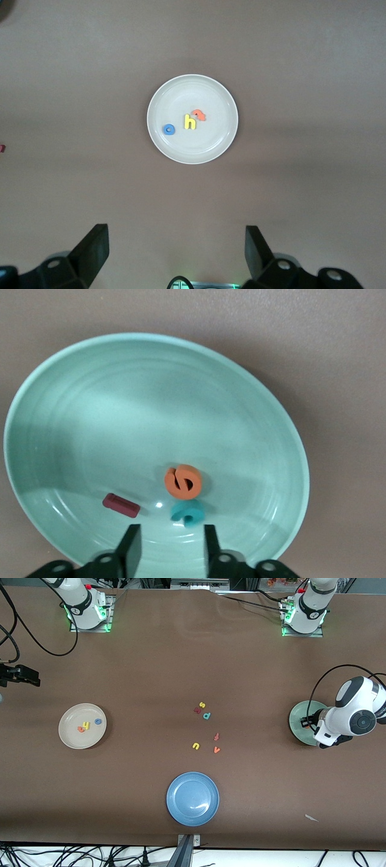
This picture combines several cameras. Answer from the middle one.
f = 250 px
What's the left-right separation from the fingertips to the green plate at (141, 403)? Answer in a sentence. Seen from the wrist camera, the green plate at (141, 403) is offset from the fingertips by 19 millimeters to the left.
